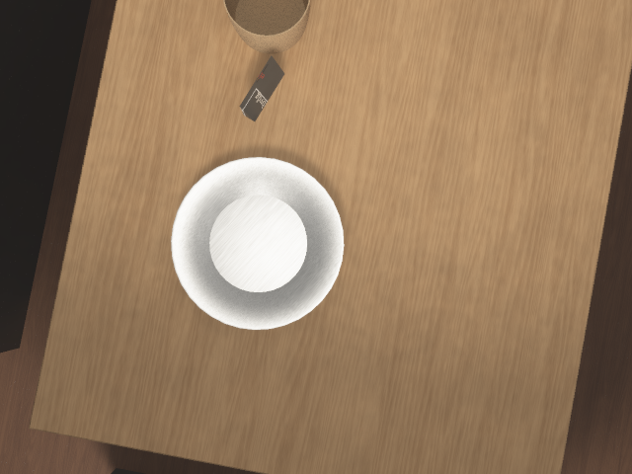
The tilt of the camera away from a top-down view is 3 deg.
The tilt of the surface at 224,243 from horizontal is 0 deg.
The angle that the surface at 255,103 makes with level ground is 73 deg.
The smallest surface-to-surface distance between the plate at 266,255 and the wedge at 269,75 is 52 mm.
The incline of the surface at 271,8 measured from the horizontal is 0 deg.
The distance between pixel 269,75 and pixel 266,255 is 230 mm.
